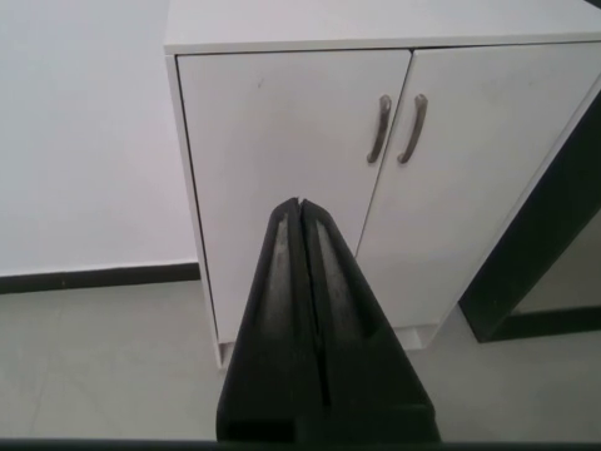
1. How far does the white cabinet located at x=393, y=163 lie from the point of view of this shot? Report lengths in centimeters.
About 55.7 cm from the camera.
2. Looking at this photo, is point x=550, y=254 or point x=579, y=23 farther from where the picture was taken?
I think point x=550, y=254.
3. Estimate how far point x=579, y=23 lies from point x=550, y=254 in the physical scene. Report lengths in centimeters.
About 46.3 cm.
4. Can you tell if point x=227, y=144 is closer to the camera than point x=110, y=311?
Yep
